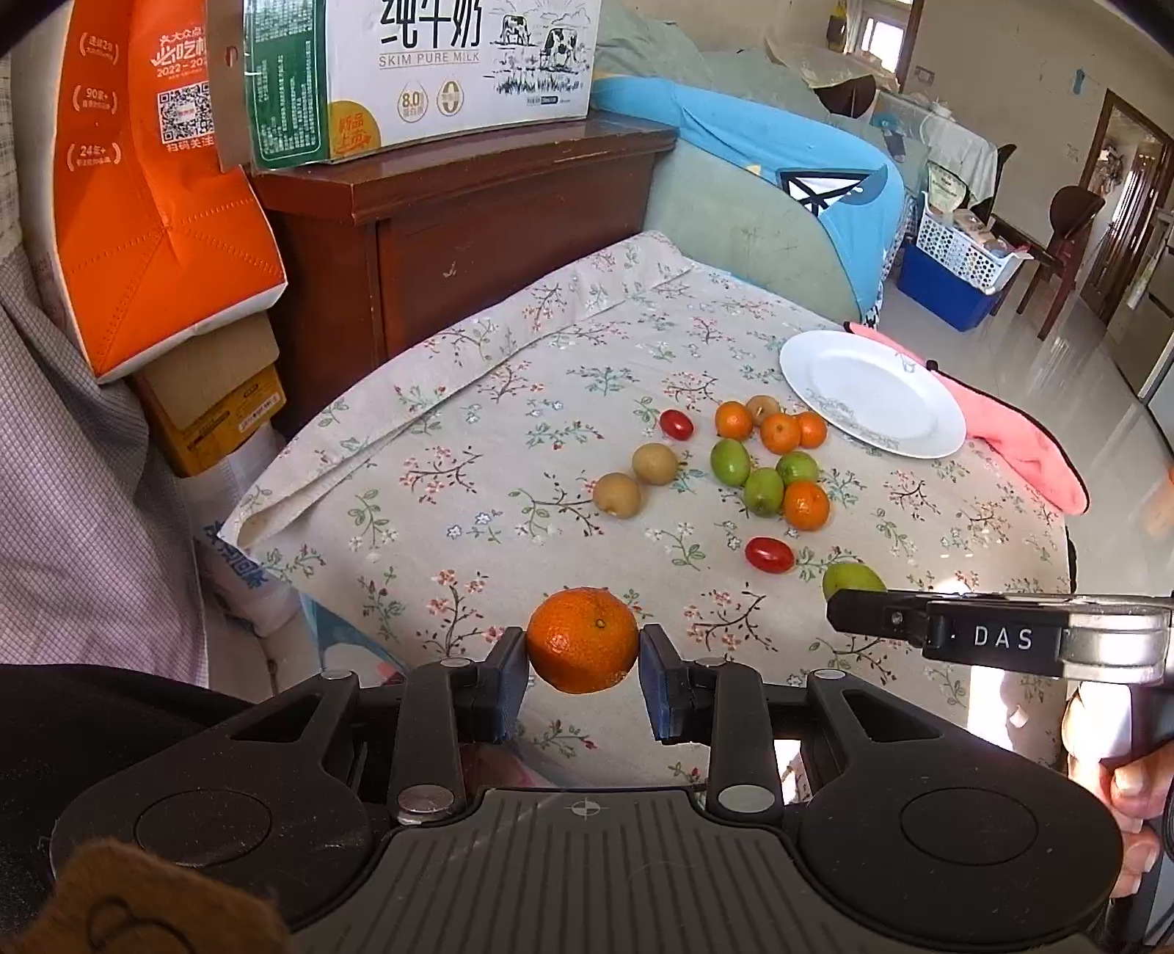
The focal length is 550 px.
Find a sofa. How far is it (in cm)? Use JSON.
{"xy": [749, 191], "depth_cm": 59.6}
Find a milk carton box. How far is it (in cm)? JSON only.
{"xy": [412, 74], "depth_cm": 30.3}
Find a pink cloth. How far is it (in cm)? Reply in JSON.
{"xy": [1028, 448], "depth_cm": 45.9}
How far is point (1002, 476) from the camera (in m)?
0.461
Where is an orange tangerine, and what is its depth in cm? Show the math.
Location: (582, 639)
Edges: (582, 588), (582, 694)
Apparent size = 694 - 588 = 106 px
Actual size ≈ 2.9 cm
Depth = focal length · actual size / apparent size = 550 · 2.9 / 106 = 15.0 cm
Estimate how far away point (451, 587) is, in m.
0.303
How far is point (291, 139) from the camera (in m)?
0.271
